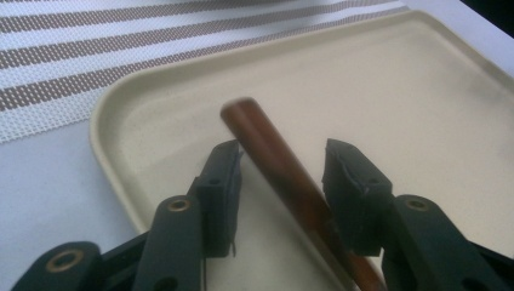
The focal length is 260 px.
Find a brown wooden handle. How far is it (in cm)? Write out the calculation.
Location: (253, 130)
Opposite edges: (288, 209), (317, 188)
Apparent size = √((317 − 288)² + (209 − 188)²) = 36 px
Actual size ≈ 1.3 cm
Depth = focal length × actual size / apparent size = 260 × 1.3 / 36 = 9.4 cm
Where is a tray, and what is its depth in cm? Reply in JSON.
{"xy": [378, 84], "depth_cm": 20.7}
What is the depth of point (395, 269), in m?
0.066
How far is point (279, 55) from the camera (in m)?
0.178
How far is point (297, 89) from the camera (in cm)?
17.0
